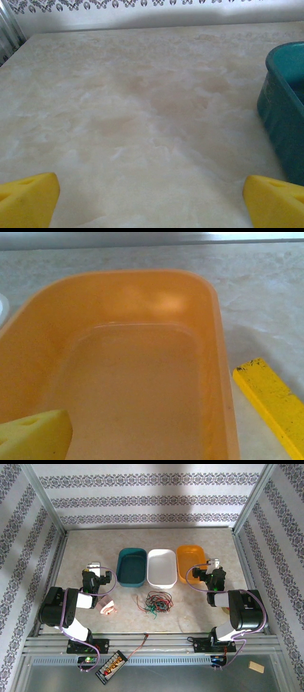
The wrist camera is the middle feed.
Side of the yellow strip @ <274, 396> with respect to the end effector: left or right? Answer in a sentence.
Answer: The lateral correction needed for the yellow strip @ <274, 396> is to the right.
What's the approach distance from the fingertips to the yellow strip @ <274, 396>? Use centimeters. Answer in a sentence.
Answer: Measured along the approach axis, the fingertips are short of the yellow strip @ <274, 396> by 7.5 centimeters.
